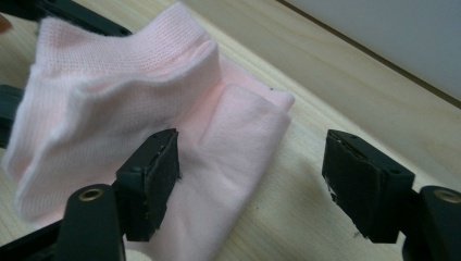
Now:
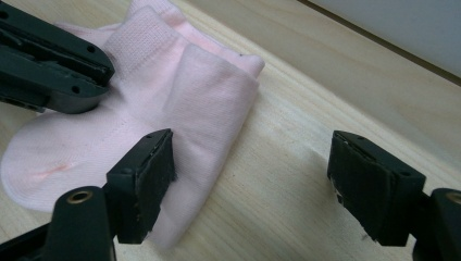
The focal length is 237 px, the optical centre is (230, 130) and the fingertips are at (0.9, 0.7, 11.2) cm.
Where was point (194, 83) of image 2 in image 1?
[230, 117]
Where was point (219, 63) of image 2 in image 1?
[256, 100]
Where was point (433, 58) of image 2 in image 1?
[458, 93]
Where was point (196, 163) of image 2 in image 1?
[227, 197]
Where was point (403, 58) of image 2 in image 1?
[431, 93]
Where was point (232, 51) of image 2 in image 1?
[262, 83]
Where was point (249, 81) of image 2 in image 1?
[284, 118]
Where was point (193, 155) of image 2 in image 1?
[225, 189]
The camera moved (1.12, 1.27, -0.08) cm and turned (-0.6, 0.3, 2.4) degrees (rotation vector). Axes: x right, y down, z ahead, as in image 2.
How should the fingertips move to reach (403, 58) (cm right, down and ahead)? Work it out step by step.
Match in image 1: (431, 93)
Lens distortion: small
With the camera's turn undone = (431, 93) rotated by (0.6, -0.3, -2.4) degrees = (427, 82)
Parallax in x = 427 − 403 = 24 px
Pixels from centre = 427 − 230 = 197 px
Depth = (focal length × move right − pixels from centre × move ahead) / parallax = (237 × 1.12 − 197 × (-0.08)) / 24 = (265.44 − (-15.76)) / 24 = 281.2 / 24 = 11.7 cm
Right of the camera ≈ 8.7 cm
Down from the camera ≈ -3.6 cm
From the fingertips = (right, down, depth) − fingertips = (8.7, -3.6, 11.7) − (0.9, 0.7, 11.2) = (7.8, -4.3, 0.5) cm
Between the fingers? no
